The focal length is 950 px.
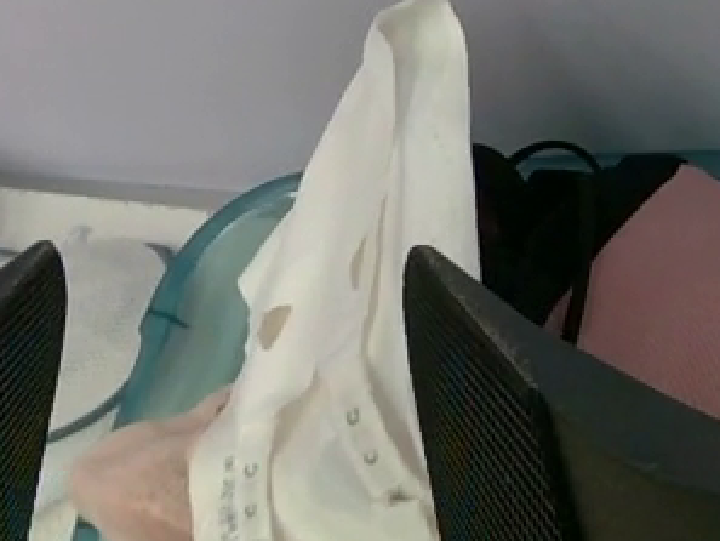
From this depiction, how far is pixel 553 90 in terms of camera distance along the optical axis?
1.193 feet

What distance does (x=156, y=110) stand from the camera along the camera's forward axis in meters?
0.494

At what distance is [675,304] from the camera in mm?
306

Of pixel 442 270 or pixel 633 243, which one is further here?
pixel 633 243

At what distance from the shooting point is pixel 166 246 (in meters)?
0.579

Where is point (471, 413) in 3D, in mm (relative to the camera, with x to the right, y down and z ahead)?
(12, 16, 112)

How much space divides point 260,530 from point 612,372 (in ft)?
0.733

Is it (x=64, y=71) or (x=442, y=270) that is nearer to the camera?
(x=442, y=270)

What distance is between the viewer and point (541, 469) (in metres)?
0.087

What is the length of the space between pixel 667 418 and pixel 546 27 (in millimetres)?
260

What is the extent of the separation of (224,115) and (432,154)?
0.758 ft

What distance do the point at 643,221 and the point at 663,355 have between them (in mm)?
42

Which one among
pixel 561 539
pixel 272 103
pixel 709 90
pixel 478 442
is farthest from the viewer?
pixel 272 103

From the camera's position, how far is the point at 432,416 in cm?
13.4

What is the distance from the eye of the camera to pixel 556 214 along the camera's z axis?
0.311 meters

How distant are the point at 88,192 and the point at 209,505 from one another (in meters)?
0.367

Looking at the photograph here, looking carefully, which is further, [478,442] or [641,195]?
[641,195]

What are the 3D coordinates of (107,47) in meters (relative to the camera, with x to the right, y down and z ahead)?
(-0.122, -0.108, 0.443)

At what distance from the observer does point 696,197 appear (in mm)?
324

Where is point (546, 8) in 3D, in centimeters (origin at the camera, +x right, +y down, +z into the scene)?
(6.2, -8.8, 31.9)

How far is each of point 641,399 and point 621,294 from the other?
21.3cm

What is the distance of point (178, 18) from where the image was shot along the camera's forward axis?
398mm

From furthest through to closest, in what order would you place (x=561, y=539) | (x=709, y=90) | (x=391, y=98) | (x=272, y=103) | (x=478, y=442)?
(x=272, y=103) > (x=709, y=90) > (x=391, y=98) > (x=478, y=442) > (x=561, y=539)
